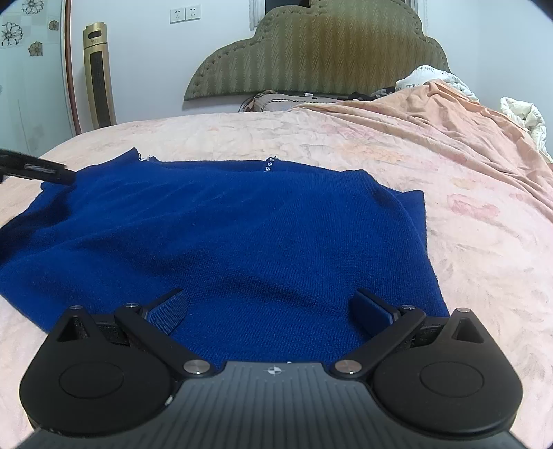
1. The headboard at (318,51) is how far from the camera?
Roughly 46.2 inches from the viewpoint.
2. The bed at (466,214) is how far from the camera?
Roughly 8.7 inches from the viewpoint.
3. The blue knit sweater at (221,235) is how far from the camera?
Roughly 7.1 inches from the viewpoint.
